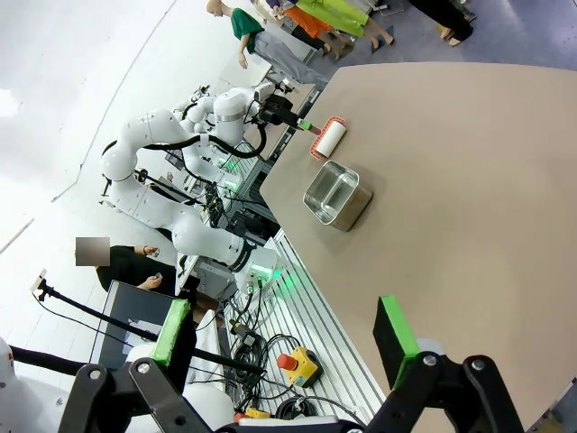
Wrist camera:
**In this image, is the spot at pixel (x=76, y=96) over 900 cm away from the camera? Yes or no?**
no

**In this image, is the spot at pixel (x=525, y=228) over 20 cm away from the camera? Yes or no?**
yes

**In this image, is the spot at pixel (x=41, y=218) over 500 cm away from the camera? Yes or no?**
no

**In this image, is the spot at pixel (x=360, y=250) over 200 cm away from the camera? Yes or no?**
no

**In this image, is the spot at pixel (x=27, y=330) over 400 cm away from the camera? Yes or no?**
no

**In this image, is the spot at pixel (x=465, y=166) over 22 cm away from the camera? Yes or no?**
yes

